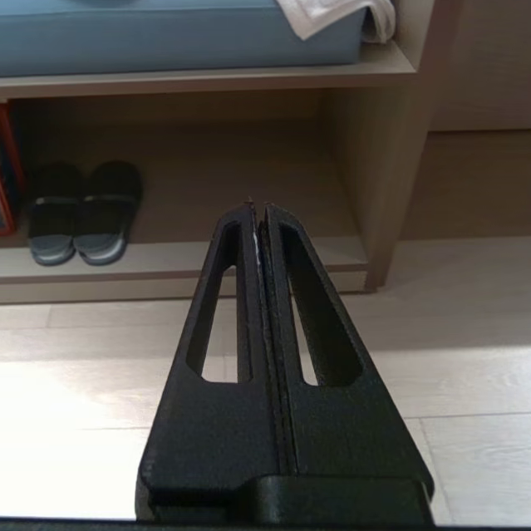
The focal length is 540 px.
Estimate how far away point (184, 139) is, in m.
1.229
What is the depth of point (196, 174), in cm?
113.7
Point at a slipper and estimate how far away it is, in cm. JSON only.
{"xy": [114, 183], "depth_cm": 106.3}
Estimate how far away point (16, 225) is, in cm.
102.1
